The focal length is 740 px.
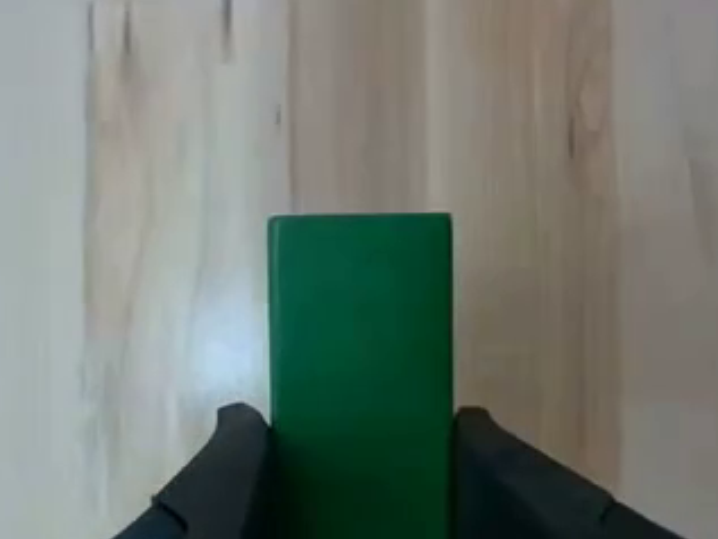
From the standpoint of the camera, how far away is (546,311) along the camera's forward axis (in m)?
0.176

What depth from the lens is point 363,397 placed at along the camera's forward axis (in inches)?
3.77

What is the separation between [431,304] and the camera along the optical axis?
0.099 m

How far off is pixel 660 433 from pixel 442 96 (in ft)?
0.308

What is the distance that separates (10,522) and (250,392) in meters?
0.071

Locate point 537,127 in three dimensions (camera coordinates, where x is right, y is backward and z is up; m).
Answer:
(0.042, -0.181, 0.033)

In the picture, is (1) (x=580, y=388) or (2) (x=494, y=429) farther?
(1) (x=580, y=388)

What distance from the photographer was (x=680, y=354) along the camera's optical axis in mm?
174

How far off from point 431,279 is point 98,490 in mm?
120

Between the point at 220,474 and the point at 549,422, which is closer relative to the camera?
the point at 220,474

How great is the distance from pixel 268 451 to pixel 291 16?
0.429 feet

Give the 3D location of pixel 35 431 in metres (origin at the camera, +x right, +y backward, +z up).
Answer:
(-0.083, -0.178, -0.041)

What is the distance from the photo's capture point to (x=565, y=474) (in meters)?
0.083

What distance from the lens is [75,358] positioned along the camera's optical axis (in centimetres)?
18.0

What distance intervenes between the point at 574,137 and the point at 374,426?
0.111 m

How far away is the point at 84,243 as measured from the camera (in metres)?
0.183

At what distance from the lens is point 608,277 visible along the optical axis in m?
0.177

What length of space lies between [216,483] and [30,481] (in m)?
0.126

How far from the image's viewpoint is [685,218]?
0.177 meters

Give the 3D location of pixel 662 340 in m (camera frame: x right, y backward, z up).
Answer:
(0.069, -0.175, -0.017)

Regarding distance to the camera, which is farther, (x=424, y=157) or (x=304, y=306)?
(x=424, y=157)
